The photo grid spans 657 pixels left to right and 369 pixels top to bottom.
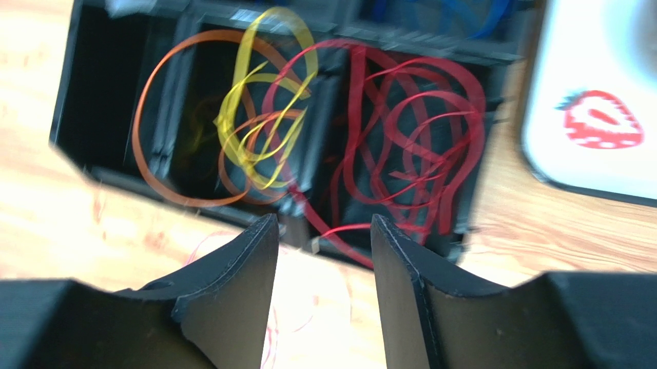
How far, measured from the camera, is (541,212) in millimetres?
277

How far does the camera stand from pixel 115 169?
352mm

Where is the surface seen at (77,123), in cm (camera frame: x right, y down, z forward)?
(-23.1, -5.6, 30.7)

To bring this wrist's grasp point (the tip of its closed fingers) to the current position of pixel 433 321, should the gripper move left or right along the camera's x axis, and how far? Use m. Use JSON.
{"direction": "right", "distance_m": 0.021}

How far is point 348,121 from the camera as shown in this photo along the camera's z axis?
27.4cm

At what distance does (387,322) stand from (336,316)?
0.752 ft

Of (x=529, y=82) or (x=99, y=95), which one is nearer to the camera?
(x=529, y=82)

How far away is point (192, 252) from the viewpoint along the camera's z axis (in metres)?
0.36

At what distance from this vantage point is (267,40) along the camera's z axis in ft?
0.91

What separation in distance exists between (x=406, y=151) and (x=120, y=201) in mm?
321

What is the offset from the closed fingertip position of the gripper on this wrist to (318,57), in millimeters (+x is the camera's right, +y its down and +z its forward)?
(-4, -107, 87)

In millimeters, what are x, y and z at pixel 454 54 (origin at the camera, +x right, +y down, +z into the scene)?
(85, -84, 214)

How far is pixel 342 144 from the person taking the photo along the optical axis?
0.28 meters

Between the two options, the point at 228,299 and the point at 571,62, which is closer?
the point at 228,299

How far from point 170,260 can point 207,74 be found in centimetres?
20.9

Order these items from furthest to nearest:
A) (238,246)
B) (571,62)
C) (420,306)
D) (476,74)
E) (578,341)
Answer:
(571,62), (476,74), (238,246), (420,306), (578,341)

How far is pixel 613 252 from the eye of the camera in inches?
10.44

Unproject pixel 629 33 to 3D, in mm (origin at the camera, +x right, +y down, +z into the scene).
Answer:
(237, -117, 255)

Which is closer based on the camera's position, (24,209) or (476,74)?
(476,74)

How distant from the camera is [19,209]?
41.3 centimetres

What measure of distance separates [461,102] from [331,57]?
0.397 feet

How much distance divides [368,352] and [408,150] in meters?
0.20

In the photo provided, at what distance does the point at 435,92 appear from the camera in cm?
28.9

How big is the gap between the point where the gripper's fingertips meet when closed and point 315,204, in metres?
0.10

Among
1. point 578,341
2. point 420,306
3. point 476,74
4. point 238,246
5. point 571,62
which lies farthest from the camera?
point 571,62

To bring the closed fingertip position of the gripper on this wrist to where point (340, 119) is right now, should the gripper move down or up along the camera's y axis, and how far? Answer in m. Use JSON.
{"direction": "up", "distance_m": 0.067}

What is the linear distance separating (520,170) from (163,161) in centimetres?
29.7
